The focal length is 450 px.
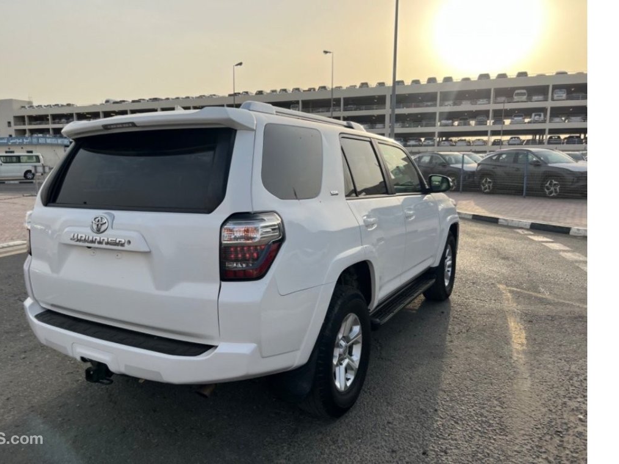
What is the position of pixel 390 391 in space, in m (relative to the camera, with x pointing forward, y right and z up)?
(3.24, 0.57, -1.12)

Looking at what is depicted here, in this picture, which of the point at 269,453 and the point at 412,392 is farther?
the point at 412,392

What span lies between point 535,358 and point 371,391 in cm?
156

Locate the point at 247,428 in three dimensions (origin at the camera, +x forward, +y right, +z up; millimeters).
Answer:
(2730, -378, -1188)

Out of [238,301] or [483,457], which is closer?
[238,301]

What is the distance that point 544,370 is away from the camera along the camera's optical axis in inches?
144

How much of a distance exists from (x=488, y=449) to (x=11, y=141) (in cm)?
6231

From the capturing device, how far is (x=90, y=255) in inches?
96.2

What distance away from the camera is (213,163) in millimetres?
2326

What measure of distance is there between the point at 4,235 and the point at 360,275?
340 inches

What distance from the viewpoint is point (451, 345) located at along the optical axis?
13.4 feet

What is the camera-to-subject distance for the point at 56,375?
3.28 m

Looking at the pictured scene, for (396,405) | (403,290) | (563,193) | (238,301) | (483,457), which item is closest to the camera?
(238,301)

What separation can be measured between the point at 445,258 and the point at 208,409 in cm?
320

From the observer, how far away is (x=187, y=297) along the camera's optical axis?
2188 mm

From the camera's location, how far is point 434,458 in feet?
8.31

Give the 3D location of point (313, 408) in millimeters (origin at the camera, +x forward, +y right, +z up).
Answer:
(2700, 23, -1047)

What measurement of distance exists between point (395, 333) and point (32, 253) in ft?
10.2

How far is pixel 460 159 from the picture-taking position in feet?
65.7

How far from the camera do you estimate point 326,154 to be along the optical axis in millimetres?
3044

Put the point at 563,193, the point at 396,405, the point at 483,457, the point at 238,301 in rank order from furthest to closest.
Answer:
the point at 563,193 > the point at 396,405 > the point at 483,457 > the point at 238,301

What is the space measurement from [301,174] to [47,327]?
5.76ft

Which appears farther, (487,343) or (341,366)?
(487,343)
